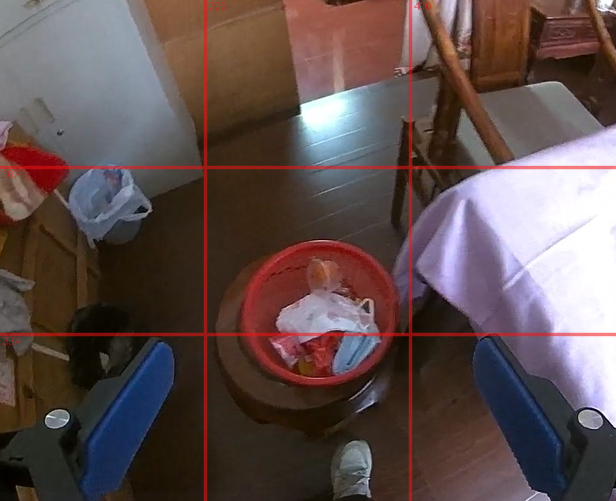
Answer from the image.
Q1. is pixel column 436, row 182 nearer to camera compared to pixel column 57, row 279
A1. yes

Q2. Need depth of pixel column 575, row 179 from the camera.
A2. 32.1 cm

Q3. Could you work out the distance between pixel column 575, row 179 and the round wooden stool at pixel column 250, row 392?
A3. 58.9 cm

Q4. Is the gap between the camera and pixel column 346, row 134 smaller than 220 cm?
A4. yes

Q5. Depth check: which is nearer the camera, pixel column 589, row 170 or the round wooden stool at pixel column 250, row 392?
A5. pixel column 589, row 170

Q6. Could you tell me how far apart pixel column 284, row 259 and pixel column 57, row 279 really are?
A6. 79.4 cm

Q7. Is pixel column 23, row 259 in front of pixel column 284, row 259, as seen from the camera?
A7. no

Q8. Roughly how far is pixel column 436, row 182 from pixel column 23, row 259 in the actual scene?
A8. 104.2 cm

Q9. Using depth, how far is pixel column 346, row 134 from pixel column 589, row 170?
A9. 124.4 cm

